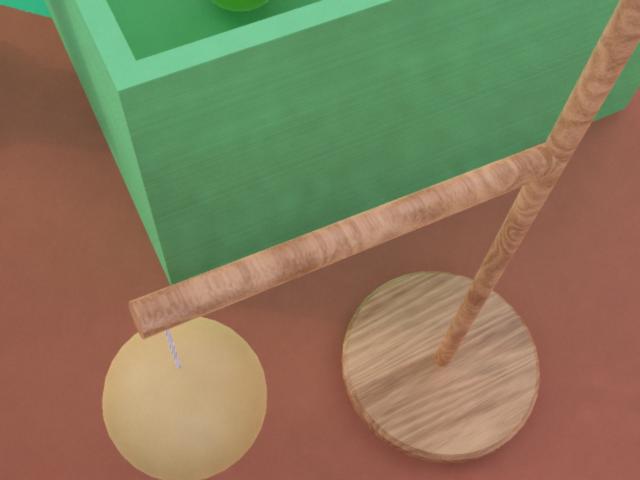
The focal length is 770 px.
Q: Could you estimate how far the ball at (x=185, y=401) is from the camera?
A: 284 millimeters
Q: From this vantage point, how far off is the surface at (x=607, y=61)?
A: 251 millimeters
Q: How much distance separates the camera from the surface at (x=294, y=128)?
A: 440 millimeters
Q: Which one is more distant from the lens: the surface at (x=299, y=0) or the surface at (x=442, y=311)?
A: the surface at (x=299, y=0)
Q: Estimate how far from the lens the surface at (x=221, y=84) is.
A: 378 millimeters
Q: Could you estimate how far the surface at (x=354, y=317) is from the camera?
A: 526 millimeters
